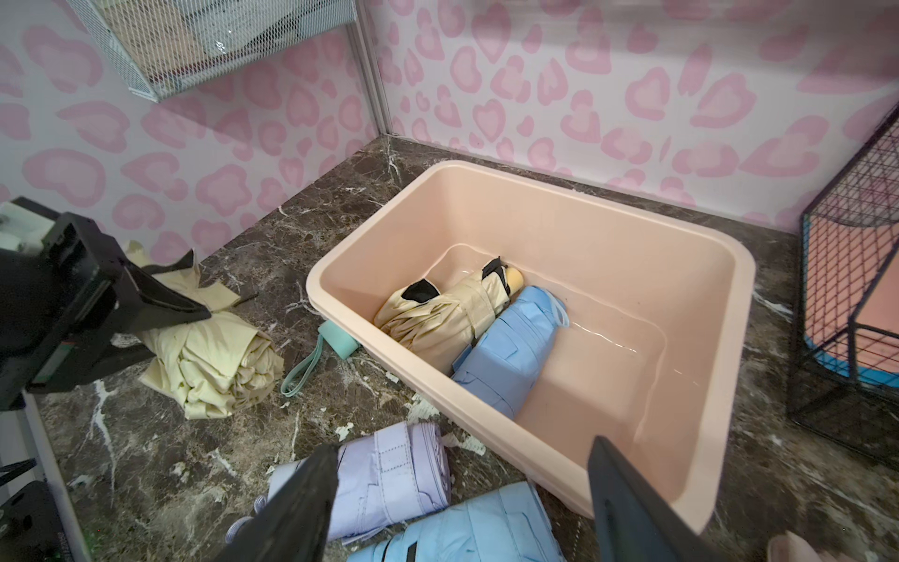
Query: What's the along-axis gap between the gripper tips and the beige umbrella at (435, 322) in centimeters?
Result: About 19.3cm
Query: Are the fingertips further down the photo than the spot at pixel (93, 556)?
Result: No
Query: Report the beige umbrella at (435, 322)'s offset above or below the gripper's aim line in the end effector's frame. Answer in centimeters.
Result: Down by 8.0cm
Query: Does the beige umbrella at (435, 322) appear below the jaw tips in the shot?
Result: No
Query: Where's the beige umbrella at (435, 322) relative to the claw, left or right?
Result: Left
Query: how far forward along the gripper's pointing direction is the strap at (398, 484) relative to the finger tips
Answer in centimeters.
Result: About 10.0cm
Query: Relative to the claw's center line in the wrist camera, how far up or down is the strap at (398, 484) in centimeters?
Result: Down by 16.6cm
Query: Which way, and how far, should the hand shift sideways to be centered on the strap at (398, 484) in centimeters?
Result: Left by 4.5cm
